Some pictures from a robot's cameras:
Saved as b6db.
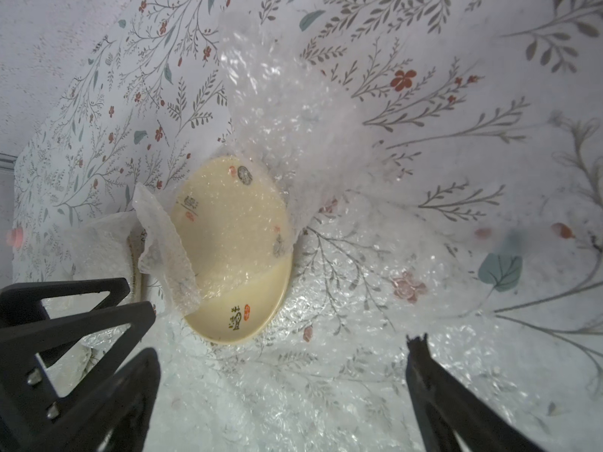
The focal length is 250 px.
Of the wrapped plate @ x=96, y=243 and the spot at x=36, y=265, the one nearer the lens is the wrapped plate @ x=96, y=243.
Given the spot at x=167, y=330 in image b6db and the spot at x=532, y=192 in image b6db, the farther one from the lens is the spot at x=167, y=330 in image b6db.
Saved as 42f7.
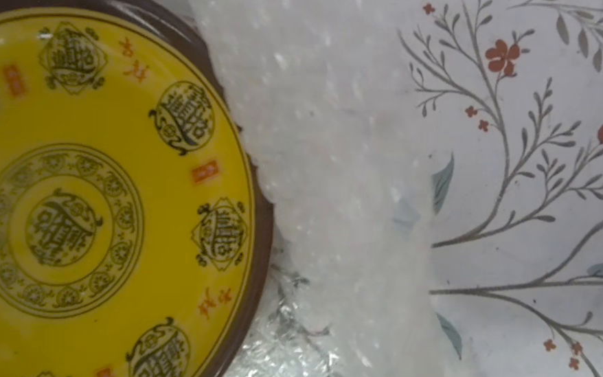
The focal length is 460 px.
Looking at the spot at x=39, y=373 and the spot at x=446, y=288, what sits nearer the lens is the spot at x=446, y=288.
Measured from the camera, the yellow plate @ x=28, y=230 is nineteen centimetres away.
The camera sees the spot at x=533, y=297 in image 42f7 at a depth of fifteen centimetres.
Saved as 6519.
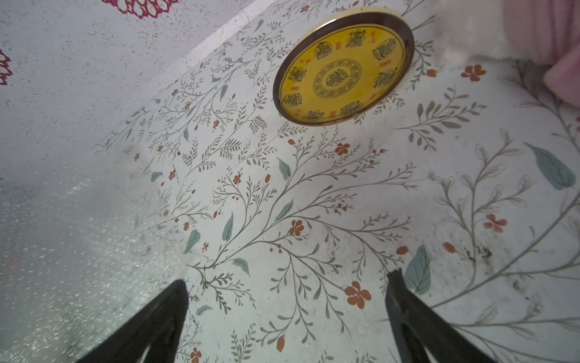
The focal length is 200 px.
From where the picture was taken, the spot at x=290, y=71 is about twenty-three centimetres away.
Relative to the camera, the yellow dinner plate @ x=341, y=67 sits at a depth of twenty-one centimetres.
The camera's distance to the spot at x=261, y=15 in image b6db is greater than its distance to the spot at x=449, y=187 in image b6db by eight centimetres.
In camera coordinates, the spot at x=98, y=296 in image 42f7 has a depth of nineteen centimetres.
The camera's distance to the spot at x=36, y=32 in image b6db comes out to forty centimetres.
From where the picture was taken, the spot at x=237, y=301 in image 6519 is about twenty-one centimetres away.
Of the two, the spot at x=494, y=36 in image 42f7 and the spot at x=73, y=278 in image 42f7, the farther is the spot at x=73, y=278 in image 42f7.
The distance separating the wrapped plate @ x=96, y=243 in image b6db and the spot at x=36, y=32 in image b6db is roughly forty-two centimetres.
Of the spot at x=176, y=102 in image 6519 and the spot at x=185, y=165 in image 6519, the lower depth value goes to the spot at x=185, y=165 in image 6519.
